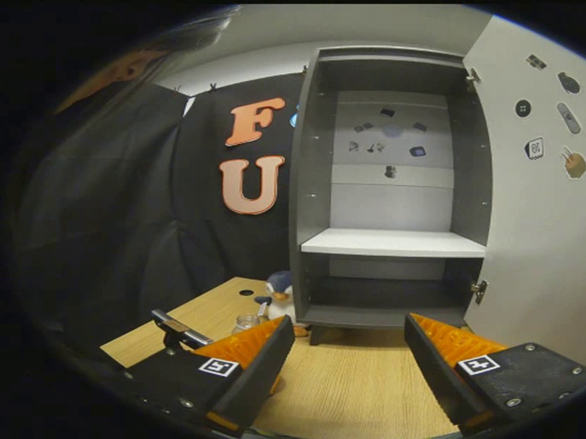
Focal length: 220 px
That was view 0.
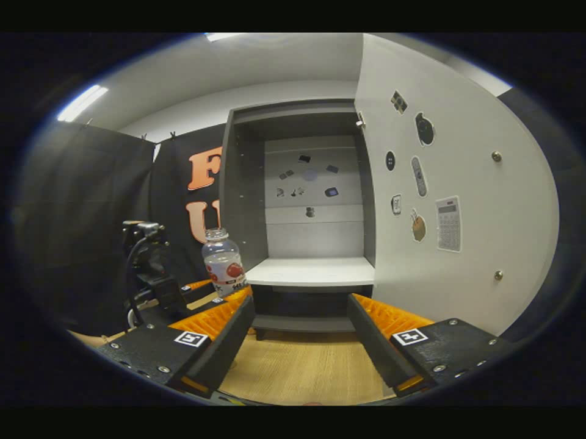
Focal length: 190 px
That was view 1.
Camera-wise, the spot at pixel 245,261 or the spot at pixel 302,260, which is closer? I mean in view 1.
The nearer to the camera, of the spot at pixel 245,261 and the spot at pixel 302,260, is the spot at pixel 245,261.
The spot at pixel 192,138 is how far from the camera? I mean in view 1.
As far as I can tell, the spot at pixel 192,138 is 98.8 centimetres from the camera.
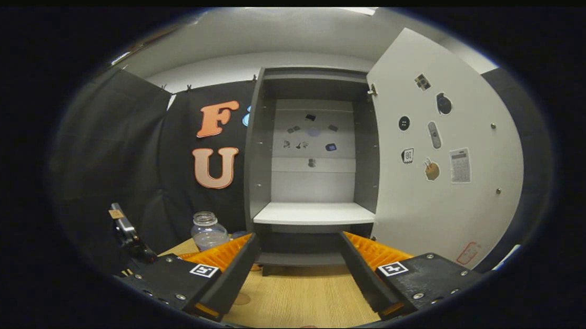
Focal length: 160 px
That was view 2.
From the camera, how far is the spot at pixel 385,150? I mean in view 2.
Looking through the camera, the spot at pixel 385,150 is about 37.7 centimetres away.
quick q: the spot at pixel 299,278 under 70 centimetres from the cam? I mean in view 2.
Yes.
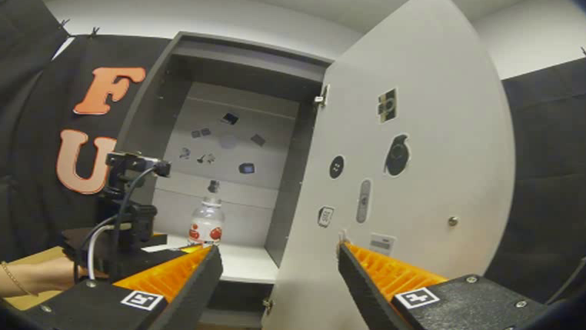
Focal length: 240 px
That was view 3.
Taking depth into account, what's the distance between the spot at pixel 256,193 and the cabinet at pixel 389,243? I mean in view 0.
The estimated distance from the cabinet at pixel 389,243 to the spot at pixel 256,193 is 70.7 centimetres.
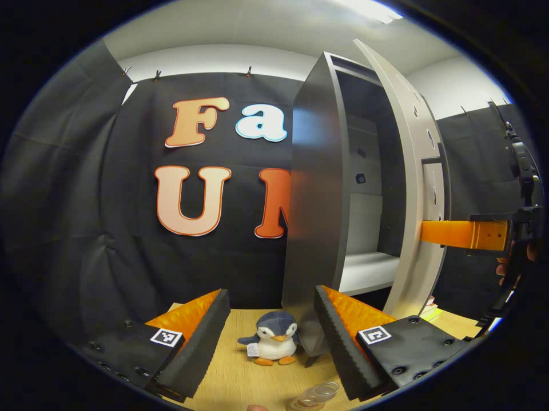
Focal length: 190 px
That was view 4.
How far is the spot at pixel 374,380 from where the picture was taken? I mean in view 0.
The spot at pixel 374,380 is at a depth of 29.5 centimetres.
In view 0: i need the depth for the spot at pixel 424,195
The spot at pixel 424,195 lies at roughly 58.5 centimetres from the camera.
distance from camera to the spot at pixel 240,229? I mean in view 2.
As far as I can tell, the spot at pixel 240,229 is 92.2 centimetres from the camera.
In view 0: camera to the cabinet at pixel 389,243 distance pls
The z-distance from the camera to the cabinet at pixel 389,243 is 42.3 centimetres.
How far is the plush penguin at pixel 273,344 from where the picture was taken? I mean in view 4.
Relative to the camera, the plush penguin at pixel 273,344 sits at a depth of 34.1 centimetres.
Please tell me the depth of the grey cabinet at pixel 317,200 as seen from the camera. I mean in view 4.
The depth of the grey cabinet at pixel 317,200 is 38.9 centimetres.
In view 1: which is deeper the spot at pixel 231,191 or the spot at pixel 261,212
Of the two, the spot at pixel 231,191 and the spot at pixel 261,212, the farther is the spot at pixel 261,212.
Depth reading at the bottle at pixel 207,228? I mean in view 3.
Along the camera's viewing axis, the bottle at pixel 207,228 is 44.5 centimetres out.
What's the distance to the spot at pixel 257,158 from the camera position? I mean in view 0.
The z-distance from the camera to the spot at pixel 257,158 is 96.6 centimetres.
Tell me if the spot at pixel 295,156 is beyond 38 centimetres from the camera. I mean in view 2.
Yes.
